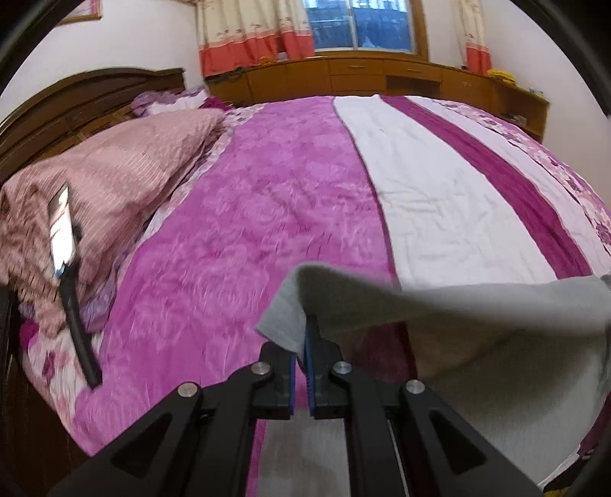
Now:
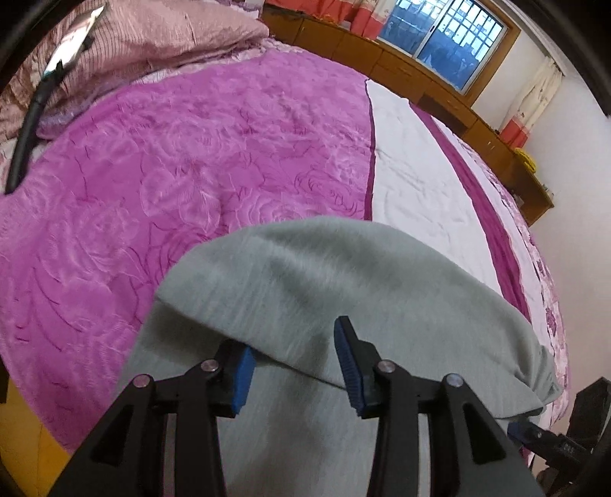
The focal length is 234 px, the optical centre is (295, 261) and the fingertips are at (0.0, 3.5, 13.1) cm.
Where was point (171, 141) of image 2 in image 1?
[205, 304]
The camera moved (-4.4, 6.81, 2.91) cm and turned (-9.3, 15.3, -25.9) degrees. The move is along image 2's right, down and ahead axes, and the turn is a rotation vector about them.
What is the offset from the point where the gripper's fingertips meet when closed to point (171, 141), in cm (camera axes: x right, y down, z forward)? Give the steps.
In image 1: (205, 304)
Lens distortion: too large to triangulate
Estimated depth ≈ 19.0 cm
Right of the camera ≈ -12.5 cm
Down from the camera ≈ -12.1 cm
From the fingertips = (right, down, depth) - fingertips = (-12.5, -12.1, 19.0) - (0.0, 3.5, 13.1) = (-12.5, -15.6, 5.9) cm
Would closing now pinch that exact spot? no
